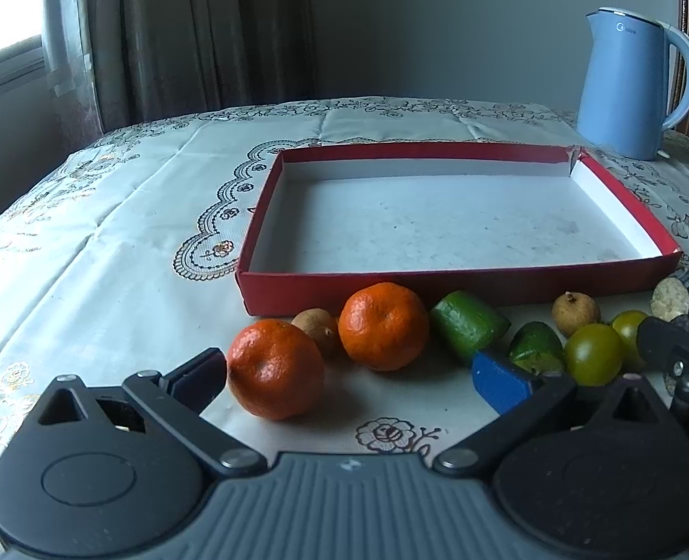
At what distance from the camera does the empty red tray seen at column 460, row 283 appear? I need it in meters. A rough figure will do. 0.20 meters
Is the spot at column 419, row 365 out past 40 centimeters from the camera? no
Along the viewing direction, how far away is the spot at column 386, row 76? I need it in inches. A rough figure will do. 45 inches
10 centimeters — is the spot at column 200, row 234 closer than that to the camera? no
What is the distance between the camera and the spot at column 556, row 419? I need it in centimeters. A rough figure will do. 8 centimeters
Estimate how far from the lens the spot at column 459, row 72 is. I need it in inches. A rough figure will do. 41 inches
